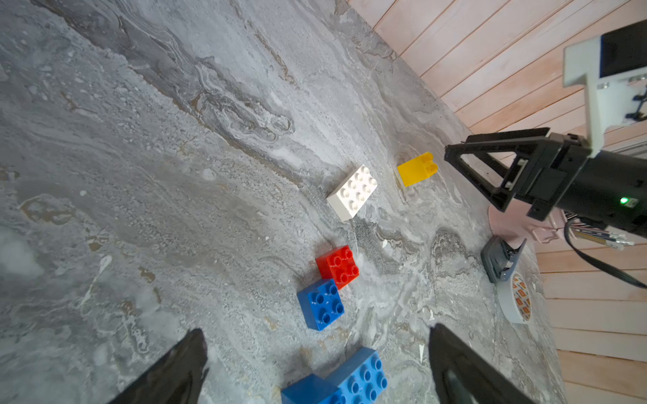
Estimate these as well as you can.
Q: distance gripper fingertips→the blue brick at (320, 304)?
[a] 0.064 m [b] 0.099 m
A: b
Q: Compared with the jaws, is the yellow brick at (417, 170) on the left or the right?
[a] left [b] right
A: b
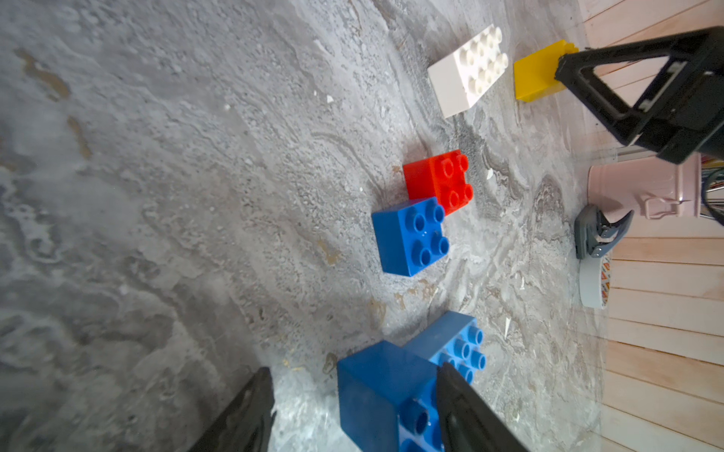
Q: distance gripper fingertips→the blue square at (376, 394) (metres)?
A: 0.012 m
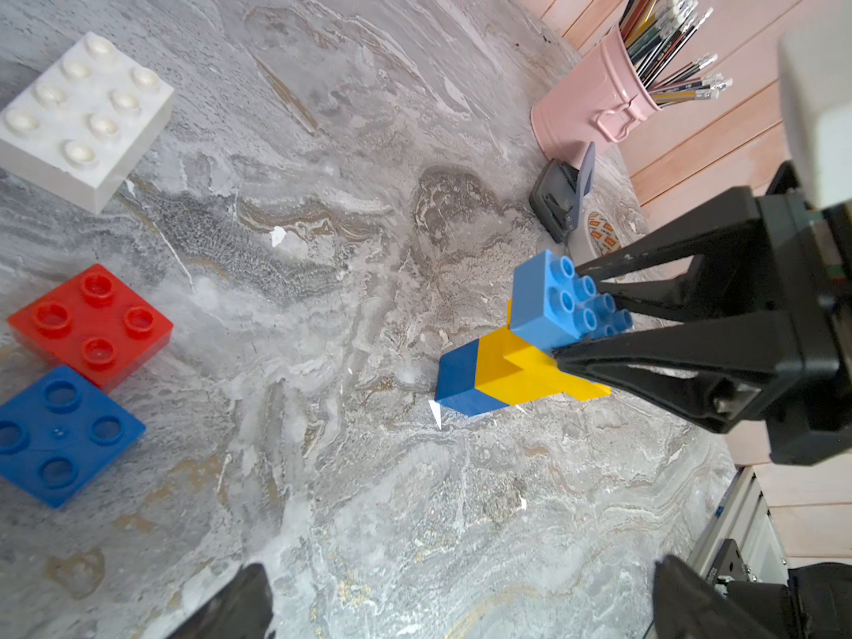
Q: distance gripper fingertips→the marble at (381, 462)?
[a] 0.062 m [b] 0.252 m [c] 0.031 m [d] 0.125 m
A: d
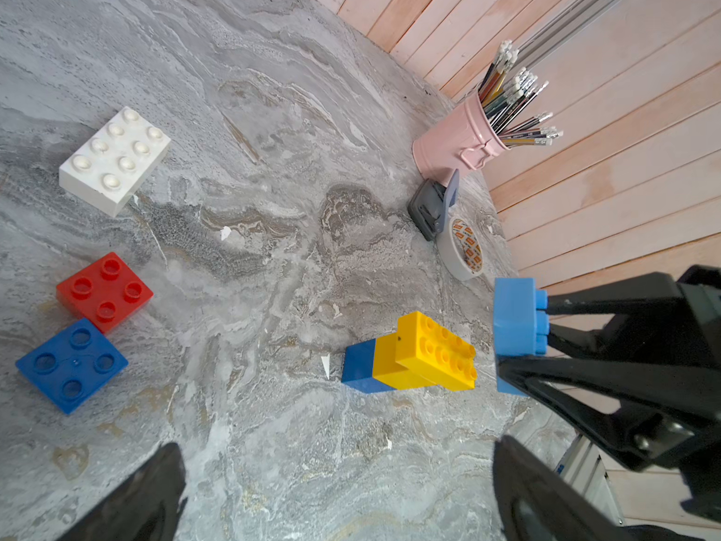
Q: distance gripper fingertips→the dark blue square brick at (72, 365)?
[a] 0.071 m [b] 0.280 m [c] 0.141 m
A: c
